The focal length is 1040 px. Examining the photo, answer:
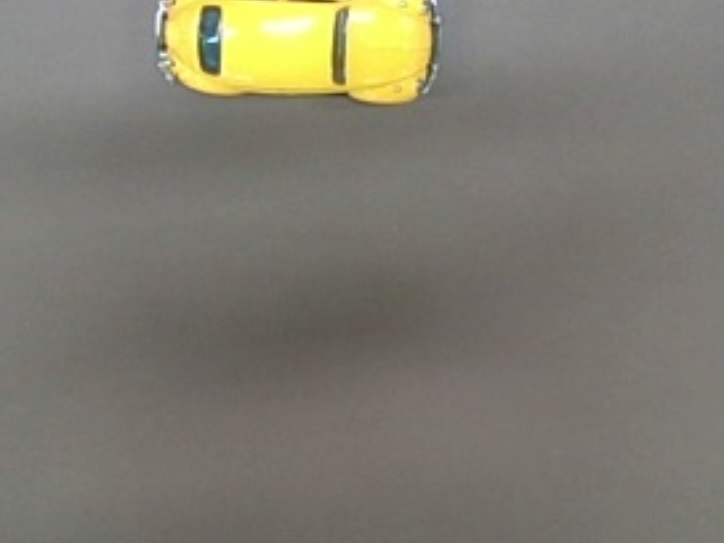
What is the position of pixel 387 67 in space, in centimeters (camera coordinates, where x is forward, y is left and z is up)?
(38.7, -0.9, 7.7)

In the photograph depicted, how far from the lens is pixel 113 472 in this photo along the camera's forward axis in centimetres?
47.1

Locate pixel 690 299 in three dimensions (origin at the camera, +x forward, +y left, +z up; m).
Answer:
(0.458, -0.143, -0.011)

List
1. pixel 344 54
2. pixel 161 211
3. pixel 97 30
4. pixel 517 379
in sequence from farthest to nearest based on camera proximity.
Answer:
pixel 517 379, pixel 161 211, pixel 97 30, pixel 344 54

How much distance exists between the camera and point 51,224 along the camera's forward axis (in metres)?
0.43

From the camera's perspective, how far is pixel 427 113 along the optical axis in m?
0.43

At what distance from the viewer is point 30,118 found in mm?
417

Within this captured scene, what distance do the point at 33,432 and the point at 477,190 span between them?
0.735 ft

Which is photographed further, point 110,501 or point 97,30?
point 110,501

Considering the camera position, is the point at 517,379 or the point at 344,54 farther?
the point at 517,379

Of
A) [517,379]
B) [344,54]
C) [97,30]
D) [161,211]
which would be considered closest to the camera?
[344,54]

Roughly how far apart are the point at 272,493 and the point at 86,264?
0.442 feet

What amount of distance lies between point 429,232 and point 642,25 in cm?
12.2

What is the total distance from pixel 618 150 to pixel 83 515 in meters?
0.29

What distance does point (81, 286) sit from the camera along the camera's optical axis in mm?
442

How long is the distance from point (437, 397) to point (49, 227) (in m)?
0.18

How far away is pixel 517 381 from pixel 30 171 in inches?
9.05

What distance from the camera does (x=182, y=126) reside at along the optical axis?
422mm

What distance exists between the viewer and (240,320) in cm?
45.1

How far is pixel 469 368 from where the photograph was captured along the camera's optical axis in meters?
0.46

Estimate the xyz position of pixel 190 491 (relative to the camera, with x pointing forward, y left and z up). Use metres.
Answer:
(0.475, 0.078, -0.099)

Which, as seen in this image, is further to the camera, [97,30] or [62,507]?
[62,507]

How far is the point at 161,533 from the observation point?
0.48 m
